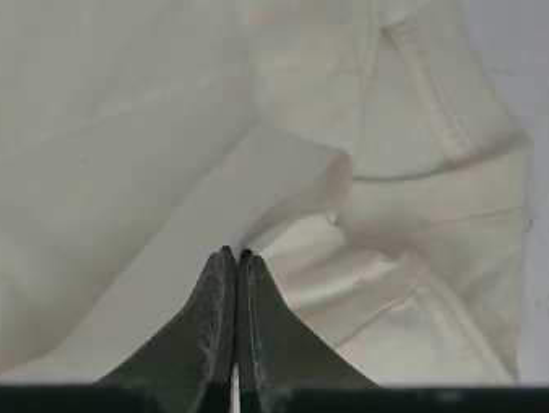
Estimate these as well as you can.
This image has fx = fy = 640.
- Estimate depth: pixel (507, 99).
- 10.0 in
- Distance of pixel (2, 337) from the lens?
- 9.5 in
- How far would I have to move to get from pixel (423, 277) to pixel (416, 363) in a straight line?
- 1.4 in
